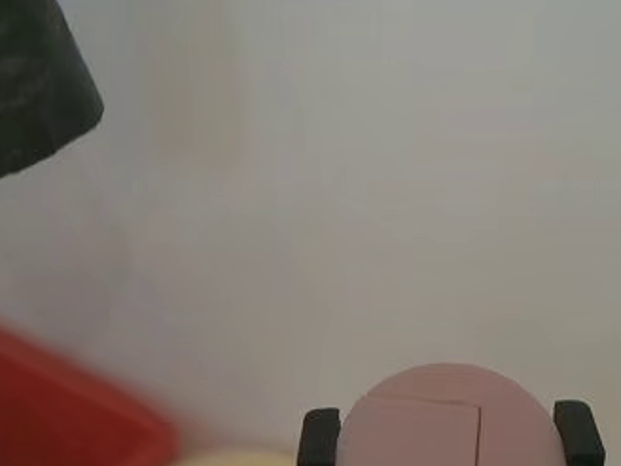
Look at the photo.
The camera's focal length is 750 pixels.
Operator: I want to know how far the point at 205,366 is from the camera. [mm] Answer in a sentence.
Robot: The distance from the camera to the point at 205,366 is 404 mm.
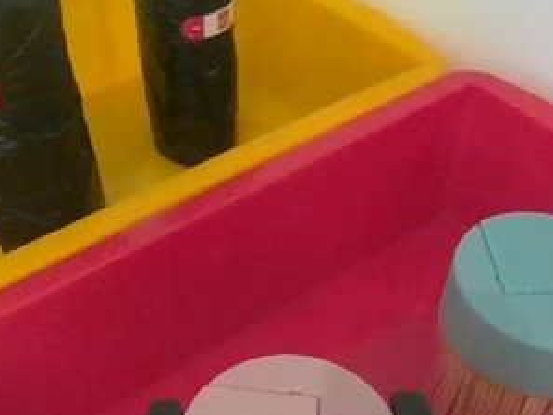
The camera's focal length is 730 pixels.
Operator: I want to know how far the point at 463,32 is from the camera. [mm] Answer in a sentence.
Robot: The distance from the camera to the point at 463,32 is 305 mm.
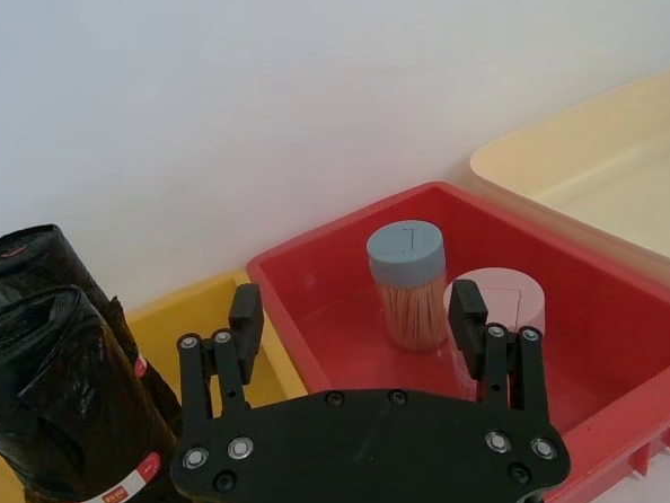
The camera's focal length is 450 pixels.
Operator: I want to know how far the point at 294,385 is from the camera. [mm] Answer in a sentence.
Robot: The distance from the camera to the point at 294,385 is 229 mm.
